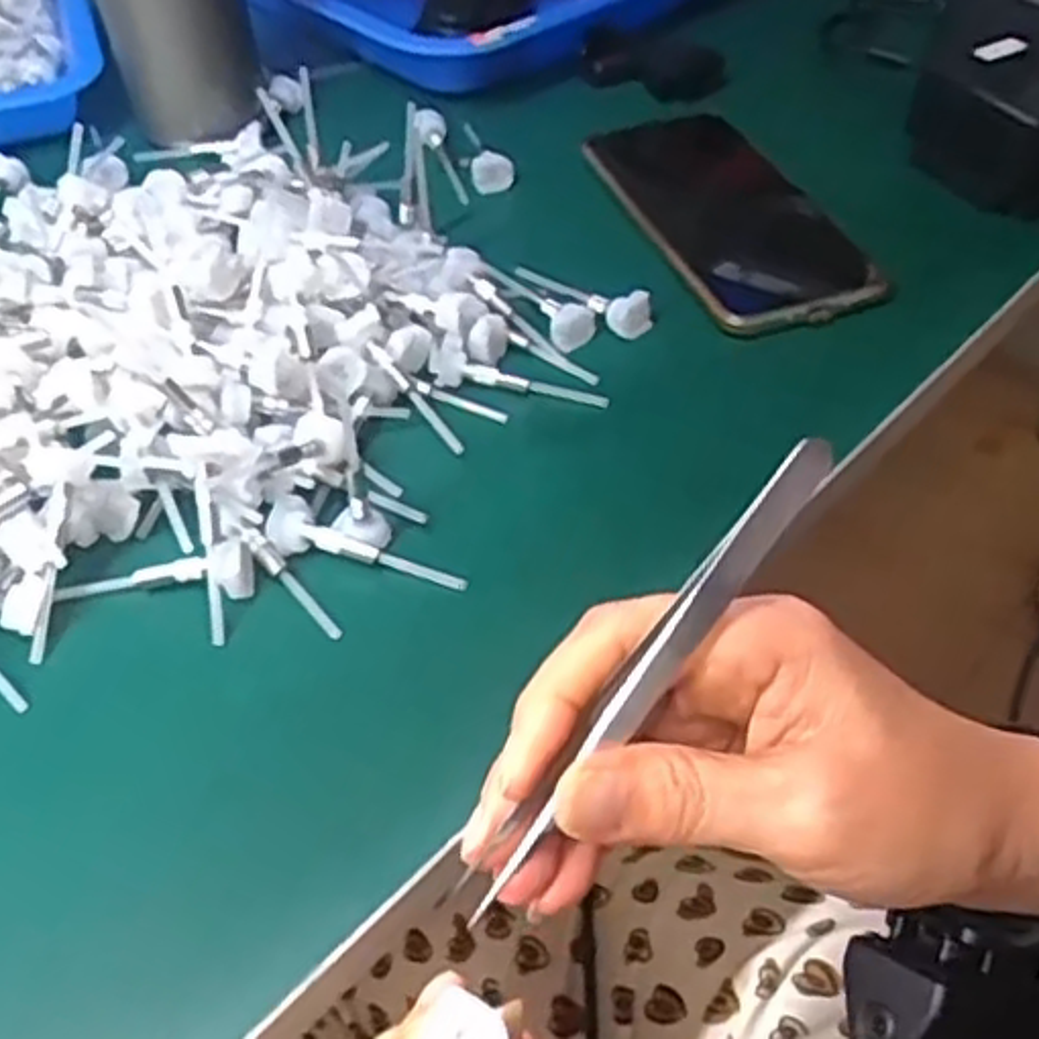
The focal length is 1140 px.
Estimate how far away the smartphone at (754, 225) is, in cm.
51.6
